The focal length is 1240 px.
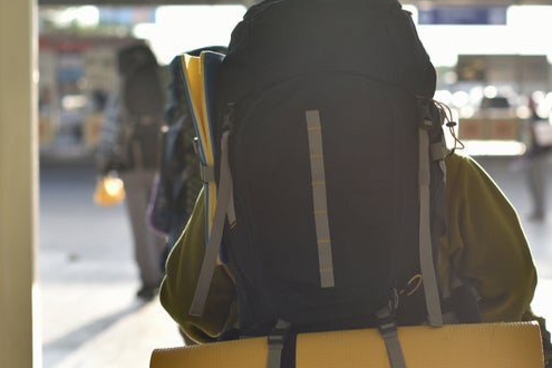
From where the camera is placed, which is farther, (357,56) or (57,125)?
(57,125)

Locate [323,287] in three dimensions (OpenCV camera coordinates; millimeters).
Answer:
(85, 184, 2203)

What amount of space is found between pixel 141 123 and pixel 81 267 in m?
2.65

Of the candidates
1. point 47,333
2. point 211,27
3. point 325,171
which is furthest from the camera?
point 211,27

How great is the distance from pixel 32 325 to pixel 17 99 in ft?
2.75

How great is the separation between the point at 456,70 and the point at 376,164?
94.9 feet

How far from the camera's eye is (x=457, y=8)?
26485mm

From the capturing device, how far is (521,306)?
2.31 metres

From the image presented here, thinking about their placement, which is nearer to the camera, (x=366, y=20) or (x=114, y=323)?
(x=366, y=20)

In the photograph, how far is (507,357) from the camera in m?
2.25

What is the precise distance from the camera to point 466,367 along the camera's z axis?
2.23 m

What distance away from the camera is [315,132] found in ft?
7.12

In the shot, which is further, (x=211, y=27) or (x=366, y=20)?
(x=211, y=27)

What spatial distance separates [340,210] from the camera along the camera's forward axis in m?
2.19

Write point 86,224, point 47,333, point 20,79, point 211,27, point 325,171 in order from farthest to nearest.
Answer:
point 211,27
point 86,224
point 47,333
point 20,79
point 325,171

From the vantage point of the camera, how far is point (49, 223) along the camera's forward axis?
15.8 metres

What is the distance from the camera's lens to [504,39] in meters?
28.8

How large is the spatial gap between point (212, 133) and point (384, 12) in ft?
1.27

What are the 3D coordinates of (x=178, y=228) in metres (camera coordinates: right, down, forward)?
(-0.34, 0.16, 4.37)

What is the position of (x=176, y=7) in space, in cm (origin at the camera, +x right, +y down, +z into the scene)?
(-226, -403, 2840)

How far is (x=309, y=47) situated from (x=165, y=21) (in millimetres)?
27441

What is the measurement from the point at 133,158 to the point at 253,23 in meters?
7.70

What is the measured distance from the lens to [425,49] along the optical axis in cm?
230
